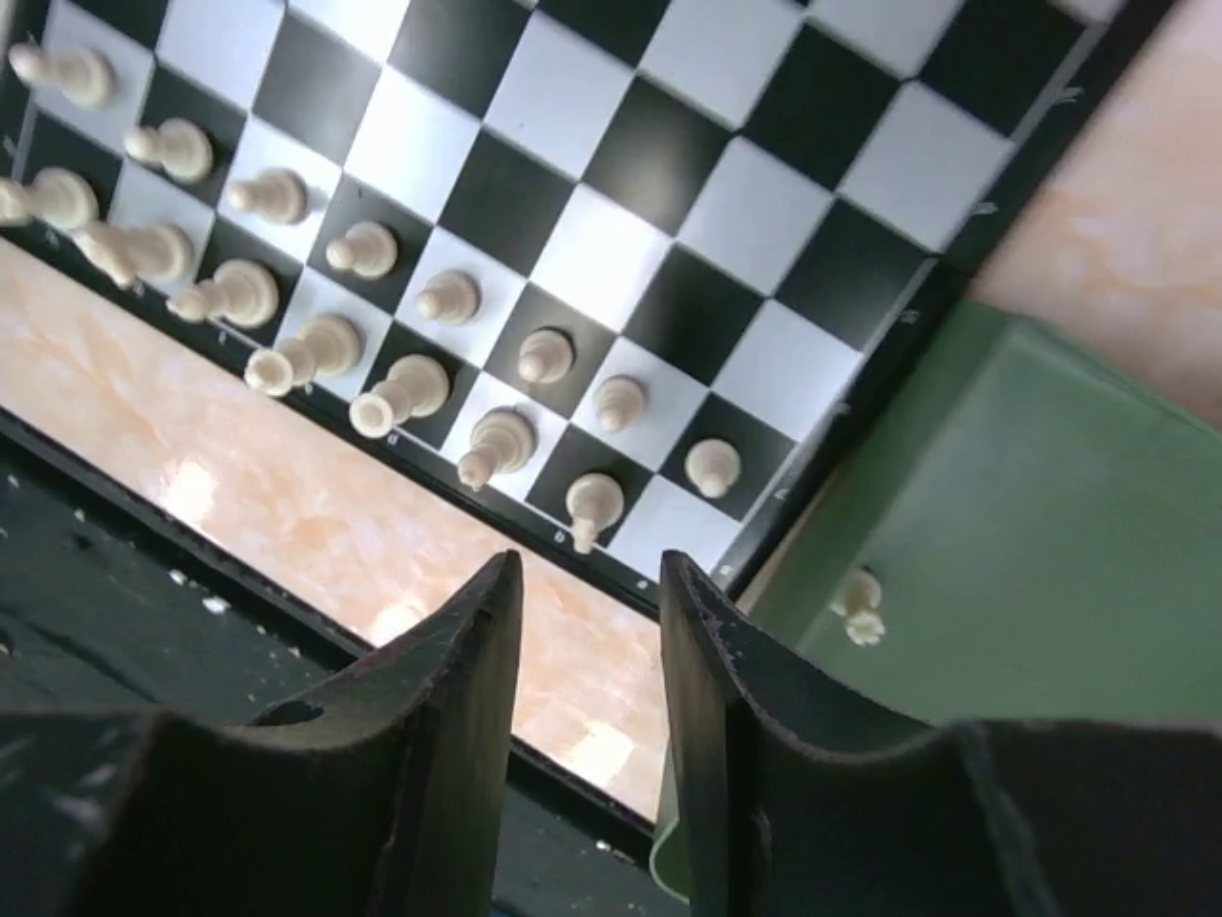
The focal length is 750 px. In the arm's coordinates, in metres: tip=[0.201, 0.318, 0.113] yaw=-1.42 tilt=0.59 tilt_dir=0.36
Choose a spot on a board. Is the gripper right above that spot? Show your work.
Board: at (732, 191)
Where the gripper would land: (635, 446)
Error right in the image ≈ 0.026 m
Error up in the image ≈ 0.075 m
Image right, in the arm's axes = (cos(yaw), sin(yaw)) = (cos(-1.42), sin(-1.42)) = (0.150, -0.989)
Image up, in the arm's axes = (-sin(yaw), cos(yaw)) = (0.989, 0.150)
Move = error right × image right + error up × image up = 0.026 × (0.150, -0.989) + 0.075 × (0.989, 0.150) = (0.078, -0.014) m
New position = tip + move = (0.201, 0.318) + (0.078, -0.014) = (0.279, 0.304) m
Length of the move = √(0.078² + (-0.014)²) = 0.079 m
Lined up (within 0.02 m)? 0.079 ≥ 0.02, so no
